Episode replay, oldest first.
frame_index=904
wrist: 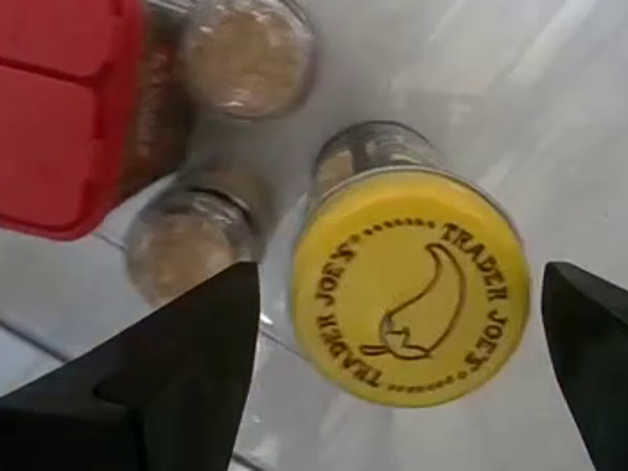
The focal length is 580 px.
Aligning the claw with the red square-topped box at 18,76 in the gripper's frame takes 8.4 cm to the left and 3.5 cm up.
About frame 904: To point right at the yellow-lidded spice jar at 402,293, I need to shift 0.1 cm to the left and 0.2 cm down.
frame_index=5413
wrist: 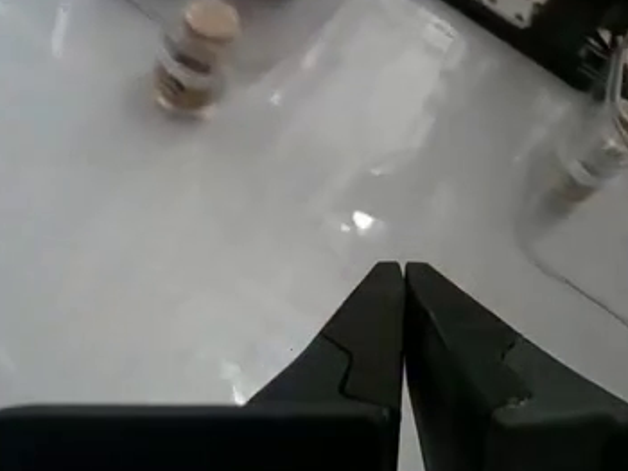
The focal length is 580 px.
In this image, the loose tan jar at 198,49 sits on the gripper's left.
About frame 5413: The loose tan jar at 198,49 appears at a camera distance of 30.0 cm.
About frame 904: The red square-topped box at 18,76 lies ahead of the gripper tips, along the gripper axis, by 3.2 cm.
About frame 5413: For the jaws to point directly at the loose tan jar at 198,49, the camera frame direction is up.
